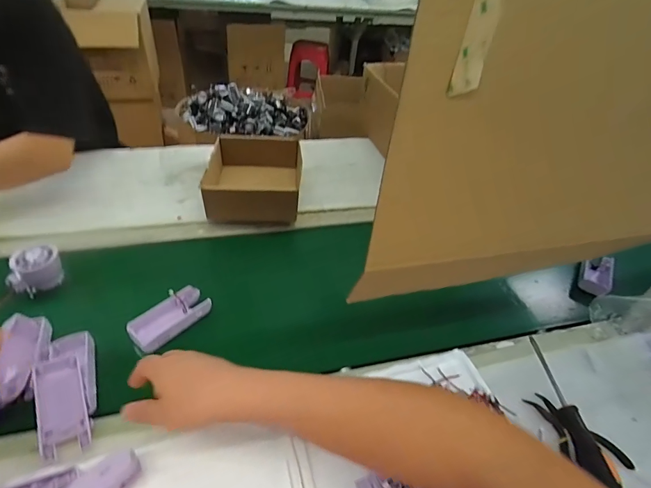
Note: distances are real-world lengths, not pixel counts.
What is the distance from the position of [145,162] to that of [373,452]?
2.432 ft

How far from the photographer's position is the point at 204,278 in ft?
2.628

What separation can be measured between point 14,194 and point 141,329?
409mm

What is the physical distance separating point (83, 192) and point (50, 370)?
0.386m

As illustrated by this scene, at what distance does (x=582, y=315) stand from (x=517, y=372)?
22.0 centimetres

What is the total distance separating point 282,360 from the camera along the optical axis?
81.1 cm

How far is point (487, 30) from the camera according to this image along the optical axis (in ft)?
0.784

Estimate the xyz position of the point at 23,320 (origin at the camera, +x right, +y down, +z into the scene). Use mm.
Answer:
(-390, 99, 500)

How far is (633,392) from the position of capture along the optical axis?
538 mm

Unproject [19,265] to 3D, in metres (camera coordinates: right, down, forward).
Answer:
(-0.434, 0.031, 0.550)

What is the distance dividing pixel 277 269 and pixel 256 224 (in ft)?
0.407

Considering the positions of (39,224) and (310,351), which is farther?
(310,351)

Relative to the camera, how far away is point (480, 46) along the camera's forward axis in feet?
0.809

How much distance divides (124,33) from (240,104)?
0.663 metres

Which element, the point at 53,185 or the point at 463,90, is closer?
the point at 463,90

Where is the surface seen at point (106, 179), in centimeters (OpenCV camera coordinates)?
(-42.2, -12.5, 74.5)

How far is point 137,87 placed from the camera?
6.100ft

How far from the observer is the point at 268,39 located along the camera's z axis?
2.516 metres

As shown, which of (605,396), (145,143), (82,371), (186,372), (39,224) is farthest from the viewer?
(145,143)

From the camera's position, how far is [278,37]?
255.6cm

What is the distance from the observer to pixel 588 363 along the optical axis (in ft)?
1.864

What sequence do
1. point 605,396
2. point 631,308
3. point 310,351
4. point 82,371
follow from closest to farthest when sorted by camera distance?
point 82,371, point 605,396, point 631,308, point 310,351

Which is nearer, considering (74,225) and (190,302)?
(190,302)
